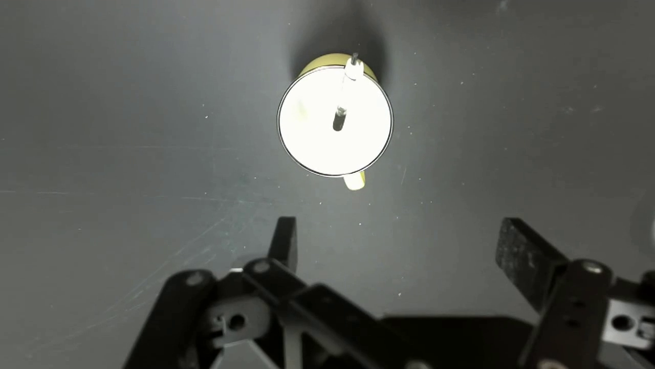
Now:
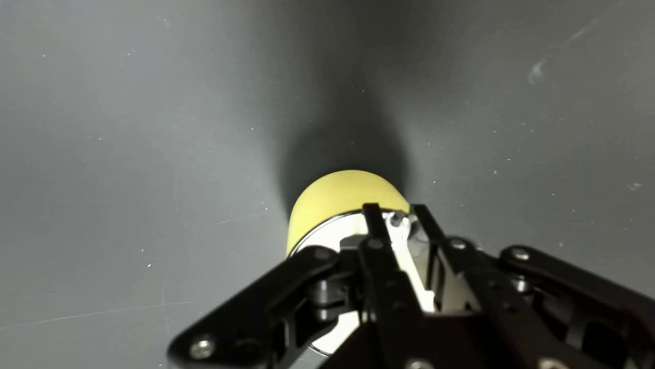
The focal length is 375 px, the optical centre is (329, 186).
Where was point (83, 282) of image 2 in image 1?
[156, 121]
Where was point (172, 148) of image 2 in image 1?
[227, 28]
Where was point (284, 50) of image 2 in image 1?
out of view
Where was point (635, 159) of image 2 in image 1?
[571, 88]
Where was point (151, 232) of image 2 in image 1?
[206, 91]
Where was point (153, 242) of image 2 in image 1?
[207, 98]
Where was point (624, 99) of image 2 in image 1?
[569, 37]
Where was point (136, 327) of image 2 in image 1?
[188, 161]
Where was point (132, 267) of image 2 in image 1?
[190, 115]
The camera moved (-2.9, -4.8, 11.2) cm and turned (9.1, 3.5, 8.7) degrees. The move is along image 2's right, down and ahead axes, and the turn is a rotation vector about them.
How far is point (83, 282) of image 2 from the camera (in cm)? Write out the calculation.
Same point in image 1: (156, 121)
Lens distortion: small
Corrected for the turn = (156, 121) rotated by (-9.1, -3.5, -8.7) degrees = (126, 209)
Disparity in y = 209 - 282 = -73 px
Pixels from centre = 209 - 186 = 23 px
Depth = (focal length * move down - pixels from centre * move ahead) / disparity = (375 * (-4.8) - 23 * 11.2) / (-73) = (-1800 - 257.6) / (-73) = -2057.6 / (-73) = 28.2 cm
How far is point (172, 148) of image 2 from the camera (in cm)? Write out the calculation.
Same point in image 1: (227, 28)
Lens distortion: small
Corrected for the turn = (227, 28) rotated by (-9.1, -3.5, -8.7) degrees = (190, 110)
Disparity in y = 110 - 148 = -38 px
Pixels from centre = 110 - 186 = -76 px
Depth = (focal length * move down - pixels from centre * move ahead) / disparity = (375 * (-4.8) - (-76) * 11.2) / (-38) = (-1800 - (-851.2)) / (-38) = -948.8 / (-38) = 25.0 cm
